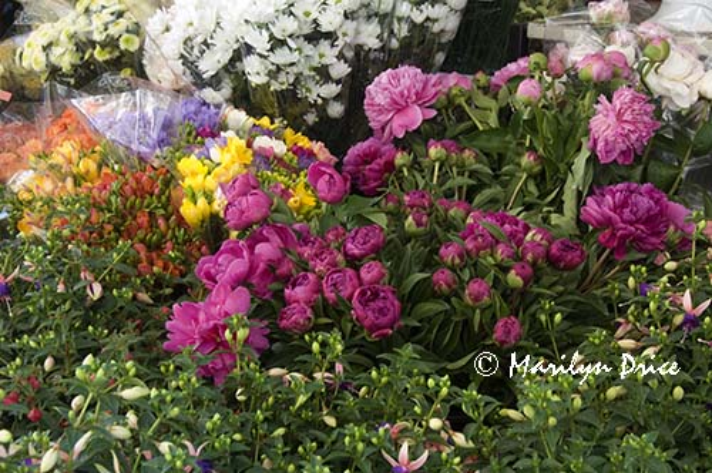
i need the depth for the white peony located at (677,79)
I need it in meters. Return JSON. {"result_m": 1.9}
Between the white peony located at (677,79) and the magenta peony located at (632,217), how far is it (meters)? Return JSON. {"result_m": 0.3}
What is the distance between the camera and the magenta peony located at (632,217) (meters)? Return JSON. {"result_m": 1.7}
Depth of pixel (568,279) from the viewer (meters)? Return JSON. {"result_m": 1.7}
From where this photo was taken, how far away is pixel (632,232) (meters)? Return JSON. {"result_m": 1.7}
Find the distance between pixel (660,247) and the camera. I need it in meters. Return JSON. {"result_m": 1.7}
